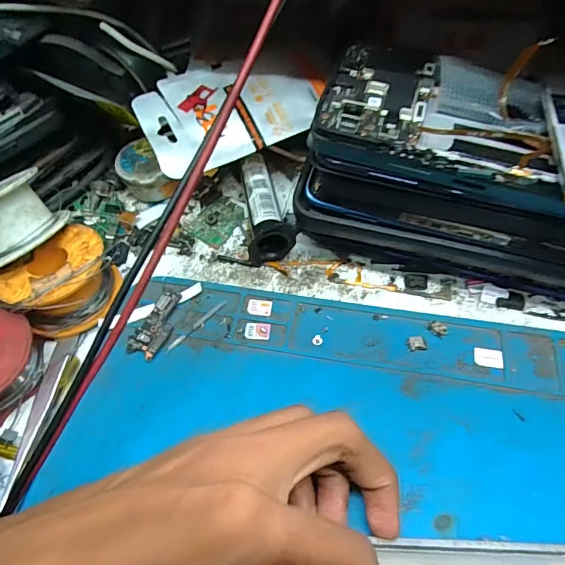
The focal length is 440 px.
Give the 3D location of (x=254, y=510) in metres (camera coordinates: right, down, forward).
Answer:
(-0.007, 0.059, 0.113)

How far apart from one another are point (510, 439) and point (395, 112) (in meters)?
0.15

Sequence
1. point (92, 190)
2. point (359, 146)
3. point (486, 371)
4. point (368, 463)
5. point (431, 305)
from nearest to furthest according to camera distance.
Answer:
point (368, 463), point (359, 146), point (486, 371), point (431, 305), point (92, 190)

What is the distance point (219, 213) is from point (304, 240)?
56 mm

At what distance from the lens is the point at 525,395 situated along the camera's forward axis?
196 mm

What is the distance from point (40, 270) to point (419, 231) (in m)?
0.18

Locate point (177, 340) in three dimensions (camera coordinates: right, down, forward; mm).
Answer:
(-53, 29, 219)

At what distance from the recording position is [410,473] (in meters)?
0.18

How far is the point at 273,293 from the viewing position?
9.24 inches

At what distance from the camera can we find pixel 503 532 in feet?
0.55

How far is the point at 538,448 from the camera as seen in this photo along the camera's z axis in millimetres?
182

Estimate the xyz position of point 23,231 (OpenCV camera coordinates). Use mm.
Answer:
(-125, -24, 209)

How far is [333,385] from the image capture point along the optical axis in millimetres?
200

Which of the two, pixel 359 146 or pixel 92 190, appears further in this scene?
pixel 92 190

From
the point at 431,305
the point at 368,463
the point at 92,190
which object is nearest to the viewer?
the point at 368,463

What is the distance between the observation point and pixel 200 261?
0.25 meters

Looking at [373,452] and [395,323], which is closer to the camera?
[373,452]

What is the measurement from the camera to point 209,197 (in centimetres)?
27.7

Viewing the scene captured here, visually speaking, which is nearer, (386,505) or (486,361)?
(386,505)

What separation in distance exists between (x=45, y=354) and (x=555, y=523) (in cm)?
23.5

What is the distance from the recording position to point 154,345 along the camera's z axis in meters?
0.22

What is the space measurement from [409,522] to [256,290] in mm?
127

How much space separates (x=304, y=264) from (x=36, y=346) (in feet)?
0.47
